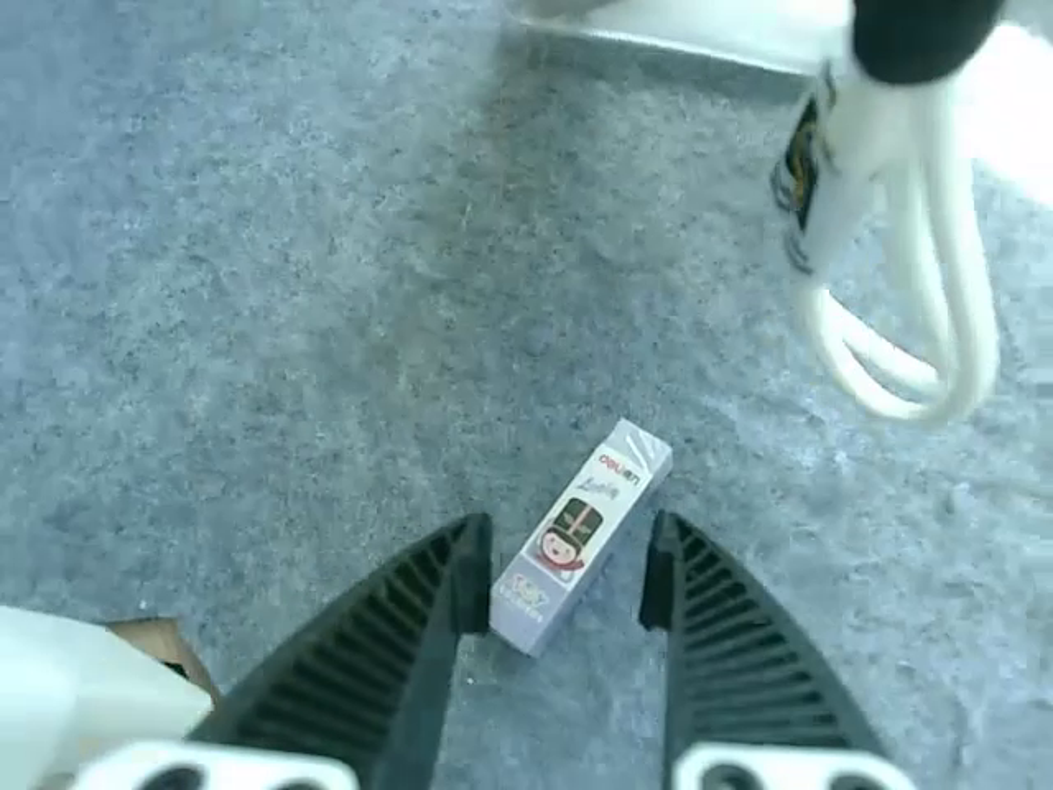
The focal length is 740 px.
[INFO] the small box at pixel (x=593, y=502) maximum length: 6.0 centimeters.
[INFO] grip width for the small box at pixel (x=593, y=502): 1.7 centimeters.
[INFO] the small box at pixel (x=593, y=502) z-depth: 17.8 centimeters.
